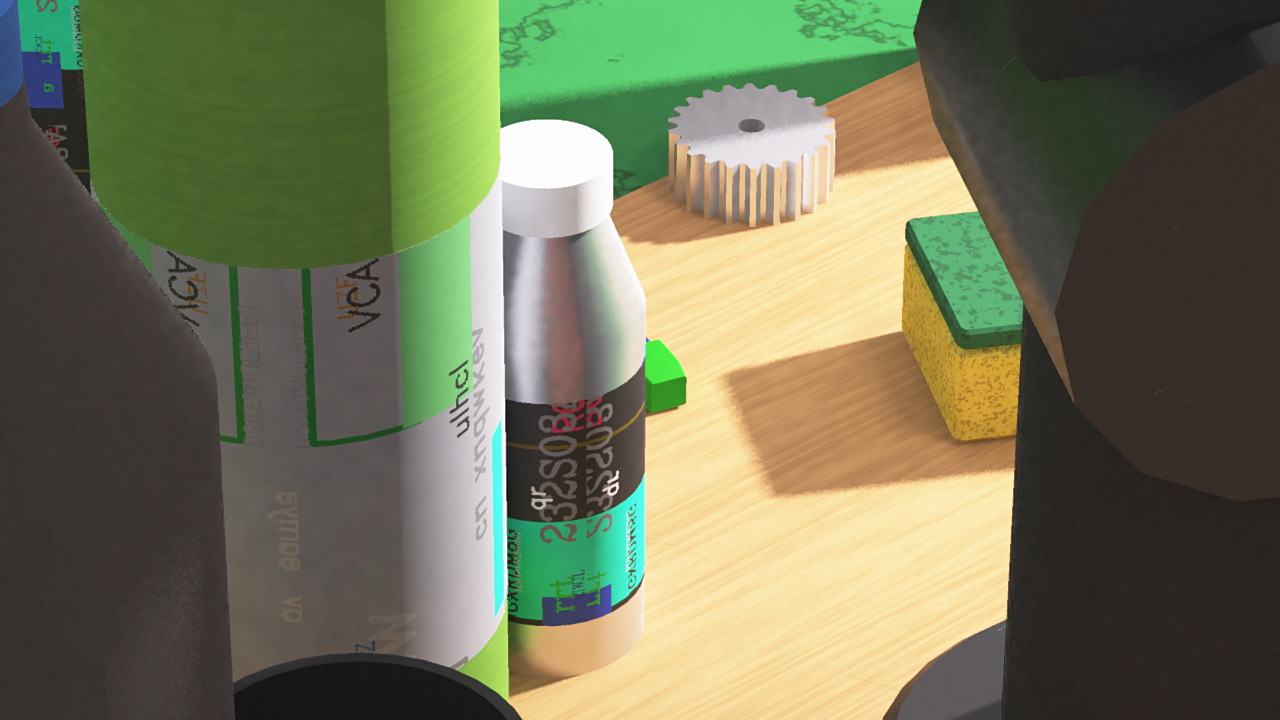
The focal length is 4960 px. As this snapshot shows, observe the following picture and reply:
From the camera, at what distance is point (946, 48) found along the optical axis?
1.014m

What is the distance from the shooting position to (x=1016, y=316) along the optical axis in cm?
123.4

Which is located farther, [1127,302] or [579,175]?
[579,175]

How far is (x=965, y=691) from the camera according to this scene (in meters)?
1.106

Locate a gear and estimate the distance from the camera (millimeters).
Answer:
(751, 155), 1331 millimeters

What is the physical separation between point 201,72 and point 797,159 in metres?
0.351

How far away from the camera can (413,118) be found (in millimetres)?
1017

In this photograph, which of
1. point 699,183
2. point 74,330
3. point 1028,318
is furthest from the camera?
point 699,183

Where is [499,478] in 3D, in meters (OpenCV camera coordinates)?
(-0.031, 0.026, 1.097)

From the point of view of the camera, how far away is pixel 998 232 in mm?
994

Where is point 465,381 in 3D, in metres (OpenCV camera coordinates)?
(-0.038, 0.005, 1.065)

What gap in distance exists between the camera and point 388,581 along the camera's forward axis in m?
1.076

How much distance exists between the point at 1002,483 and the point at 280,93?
0.968 ft

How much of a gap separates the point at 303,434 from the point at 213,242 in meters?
0.050

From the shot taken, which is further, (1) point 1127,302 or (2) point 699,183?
(2) point 699,183

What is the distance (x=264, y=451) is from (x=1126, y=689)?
0.619ft

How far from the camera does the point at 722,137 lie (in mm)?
1339

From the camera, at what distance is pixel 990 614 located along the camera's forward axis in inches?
46.77
